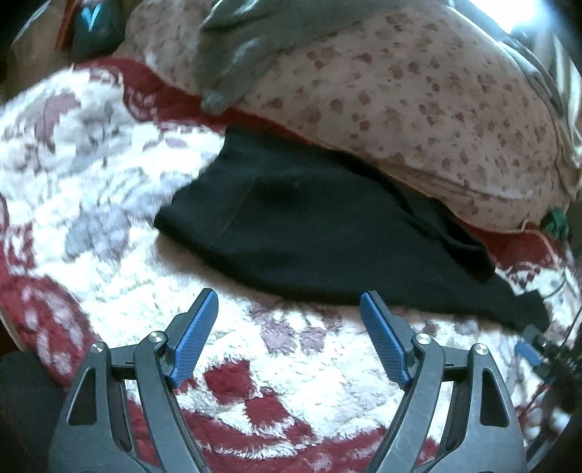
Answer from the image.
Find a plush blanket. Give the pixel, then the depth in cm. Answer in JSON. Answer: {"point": [298, 368], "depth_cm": 13}
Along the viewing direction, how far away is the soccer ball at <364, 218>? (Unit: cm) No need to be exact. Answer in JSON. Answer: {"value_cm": null}
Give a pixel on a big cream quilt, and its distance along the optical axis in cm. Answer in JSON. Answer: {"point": [418, 102], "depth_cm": 35}
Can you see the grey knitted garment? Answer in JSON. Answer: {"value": true}
